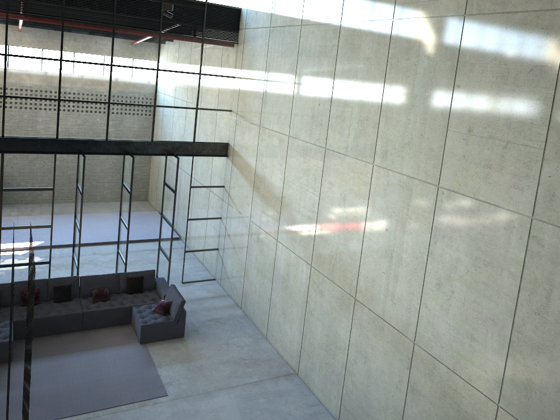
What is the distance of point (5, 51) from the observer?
33.2ft

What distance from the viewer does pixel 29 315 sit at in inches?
283

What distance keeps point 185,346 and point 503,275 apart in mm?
7025

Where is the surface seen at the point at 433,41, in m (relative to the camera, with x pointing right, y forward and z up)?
(2.14, 6.67, 2.33)

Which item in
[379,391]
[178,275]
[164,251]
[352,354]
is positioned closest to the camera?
[379,391]

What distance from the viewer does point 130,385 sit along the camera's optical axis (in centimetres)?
950

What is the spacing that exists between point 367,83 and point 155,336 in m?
6.84

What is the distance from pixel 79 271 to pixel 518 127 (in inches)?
463

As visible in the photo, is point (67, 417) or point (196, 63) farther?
point (196, 63)

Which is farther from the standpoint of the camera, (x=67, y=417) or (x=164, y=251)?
(x=164, y=251)

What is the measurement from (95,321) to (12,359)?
1741 mm

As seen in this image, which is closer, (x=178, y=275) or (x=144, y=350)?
(x=144, y=350)

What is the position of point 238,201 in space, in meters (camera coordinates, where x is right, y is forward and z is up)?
(-1.04, 12.65, 0.22)

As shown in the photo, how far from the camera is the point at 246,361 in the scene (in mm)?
10624

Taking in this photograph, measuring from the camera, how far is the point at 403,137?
7.31m

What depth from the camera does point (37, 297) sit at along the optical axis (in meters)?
10.9

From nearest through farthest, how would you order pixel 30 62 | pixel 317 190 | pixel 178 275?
pixel 317 190 → pixel 30 62 → pixel 178 275

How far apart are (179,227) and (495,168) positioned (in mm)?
12541

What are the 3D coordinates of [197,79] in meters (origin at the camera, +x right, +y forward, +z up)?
(-2.09, 12.24, 3.29)

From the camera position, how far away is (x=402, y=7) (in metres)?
7.16

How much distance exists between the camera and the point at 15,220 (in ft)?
37.1

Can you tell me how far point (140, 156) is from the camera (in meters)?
20.1

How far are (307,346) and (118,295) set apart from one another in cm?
468
